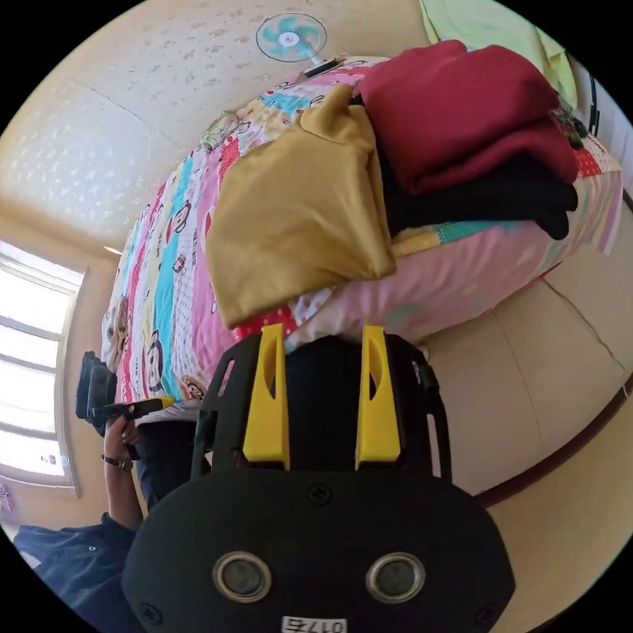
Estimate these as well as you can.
How far is it from point <372, 306> over to point <133, 369> in millimetres? Format: JSON
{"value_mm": 691}
Is it point <340, 358> or point <200, 497> that's closer to the camera? Format: JSON
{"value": "point <200, 497>"}
How far is point <133, 369> from me, looking through this camera in millimetres? Format: JSON
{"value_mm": 481}
In this picture, how far from the camera is point <176, 267> in millimetres? Format: JSON
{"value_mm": 505}
How far from point <176, 267> is point <378, 449> in millimetres? Format: JSON
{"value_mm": 634}
